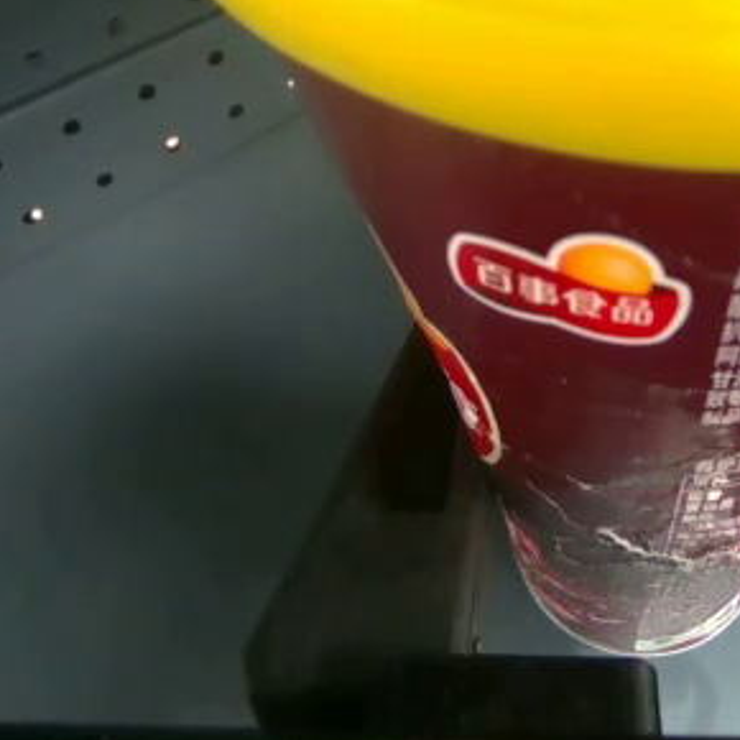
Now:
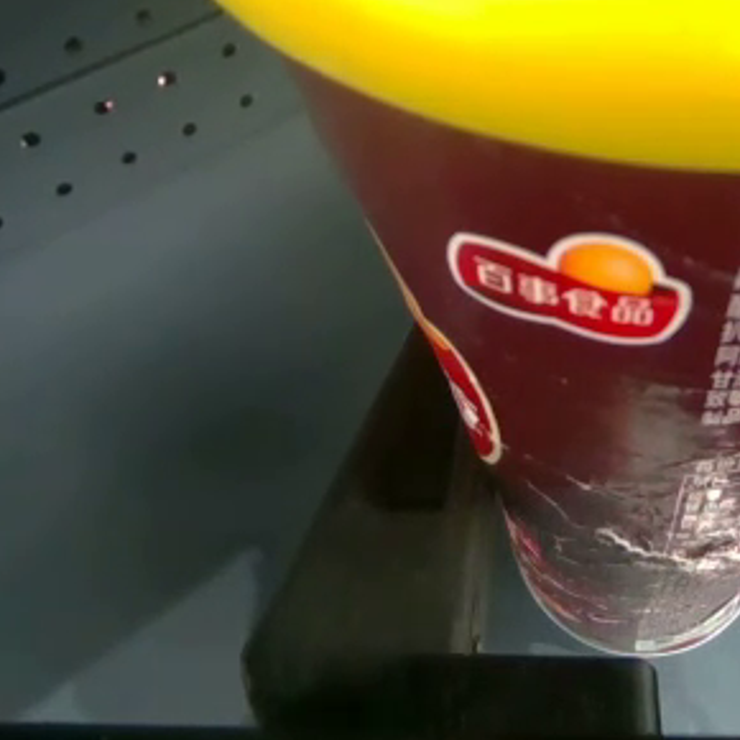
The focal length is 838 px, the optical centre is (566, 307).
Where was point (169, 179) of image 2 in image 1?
[207, 170]
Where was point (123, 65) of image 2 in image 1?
[165, 51]
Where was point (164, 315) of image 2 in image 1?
[204, 323]
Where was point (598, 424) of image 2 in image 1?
on the gripper
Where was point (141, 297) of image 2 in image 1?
[179, 302]
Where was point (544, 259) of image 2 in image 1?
on the gripper
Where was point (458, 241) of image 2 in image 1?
on the gripper
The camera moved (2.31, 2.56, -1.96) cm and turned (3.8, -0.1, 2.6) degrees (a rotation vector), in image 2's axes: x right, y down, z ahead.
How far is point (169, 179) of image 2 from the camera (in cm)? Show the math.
Same point in image 1: (207, 170)
Lens distortion: small
With the camera's turn undone = (207, 170) rotated by (-3.8, 0.1, -2.6) degrees = (207, 243)
Disparity in y = 243 - 179 = 64 px
Pixels from centre = 243 - 307 = -64 px
Depth = (focal length × move down - pixels from centre × move ahead) / disparity = (838 × 2.56 - (-64) × (-1.96)) / 64 = (2145.28 - 125.44) / 64 = 2019.84 / 64 = 31.6 cm
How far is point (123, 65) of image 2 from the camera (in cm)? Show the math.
Same point in image 1: (165, 51)
Lens distortion: small
With the camera's turn undone = (165, 51) rotated by (-3.8, 0.1, -2.6) degrees = (164, 129)
Disparity in y = 129 - 65 = 64 px
Pixels from centre = 129 - 307 = -178 px
Depth = (focal length × move down - pixels from centre × move ahead) / disparity = (838 × 2.56 - (-178) × (-1.96)) / 64 = (2145.28 - 348.88) / 64 = 1796.4 / 64 = 28.1 cm
